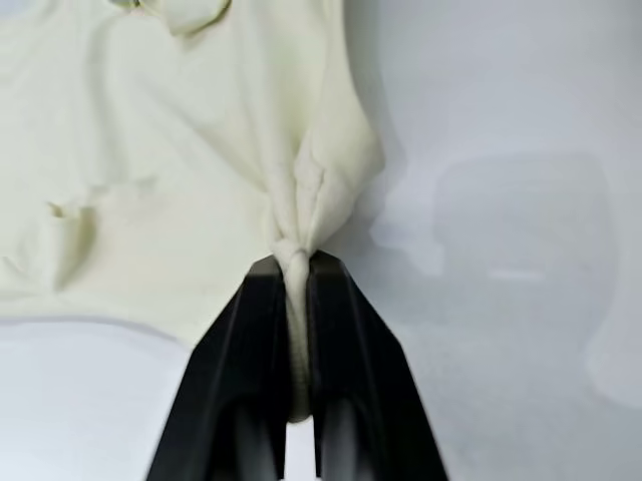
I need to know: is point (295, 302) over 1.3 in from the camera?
yes

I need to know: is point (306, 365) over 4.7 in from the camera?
no

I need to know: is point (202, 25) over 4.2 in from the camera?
yes

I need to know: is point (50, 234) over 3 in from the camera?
yes

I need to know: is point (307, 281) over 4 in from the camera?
no

